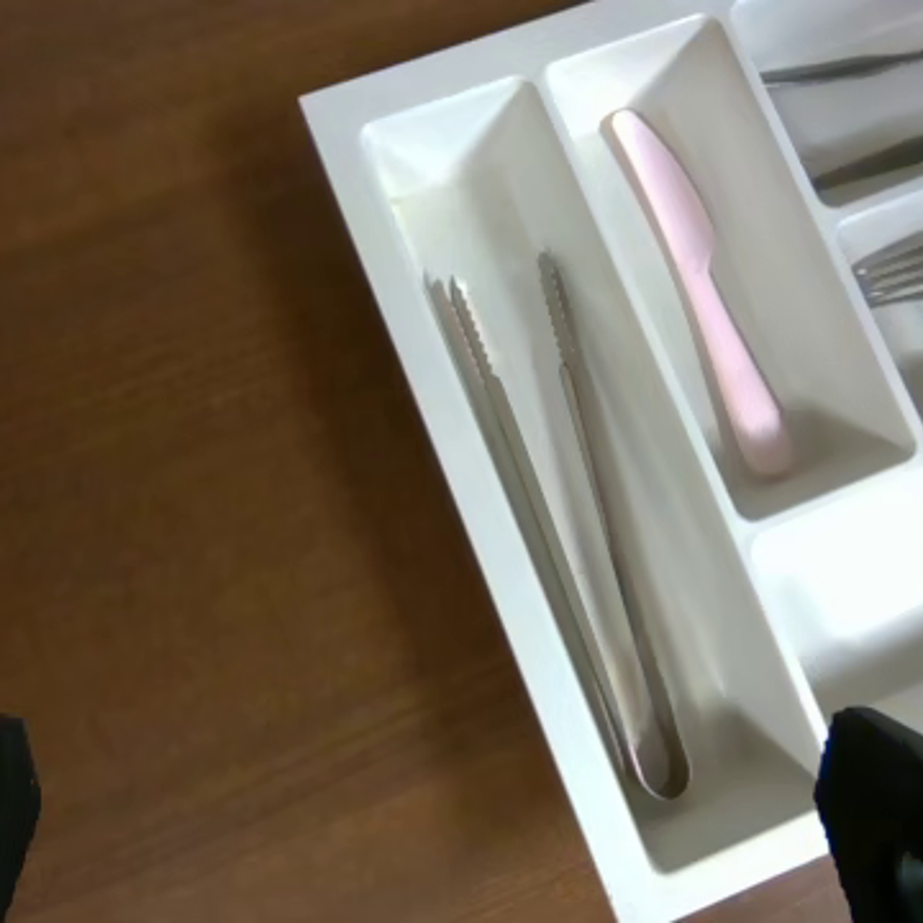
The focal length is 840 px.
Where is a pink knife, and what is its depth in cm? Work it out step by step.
Location: (667, 193)
Edges: (631, 111), (782, 473)
Size in the image = sqrt((782 - 631)^2 + (473 - 111)^2) = 392 px
True size ≈ 17.4 cm
Depth = focal length * true size / size in the image = 840 * 17.4 / 392 = 37.3 cm
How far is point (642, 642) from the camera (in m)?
0.344
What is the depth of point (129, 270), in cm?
36.6
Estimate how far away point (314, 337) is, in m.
0.364
